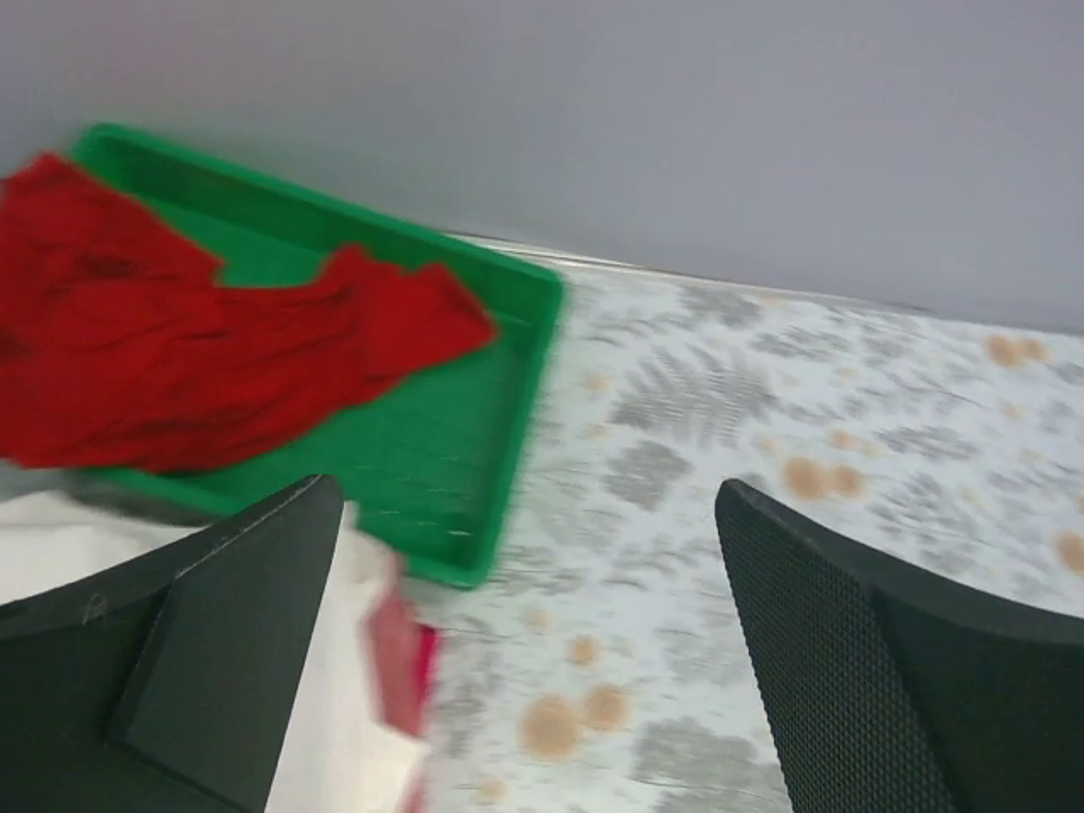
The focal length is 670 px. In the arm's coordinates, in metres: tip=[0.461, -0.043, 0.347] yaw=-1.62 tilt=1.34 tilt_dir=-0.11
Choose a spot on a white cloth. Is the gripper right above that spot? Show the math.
White cloth: pixel (344, 763)
Going straight down, the gripper lands at: (420, 642)
Offset right in the picture ≈ -0.036 m
Offset up in the picture ≈ -0.062 m
Picture right, in the arm's axes = (cos(yaw), sin(yaw)) = (cos(-1.62), sin(-1.62)) = (-0.049, -0.999)
Picture up, in the arm's axes = (-sin(yaw), cos(yaw)) = (0.999, -0.049)
Move = offset right × picture right + offset up × picture up = -0.036 × (-0.049, -0.999) + (-0.062) × (0.999, -0.049) = (-0.060, 0.039) m
Target = tip + move = (0.461, -0.043) + (-0.060, 0.039) = (0.401, -0.004) m
Length of the move = √((-0.060)² + 0.039²) = 0.072 m
Lined up (within 0.02 m)? 0.072 ≥ 0.02, so no
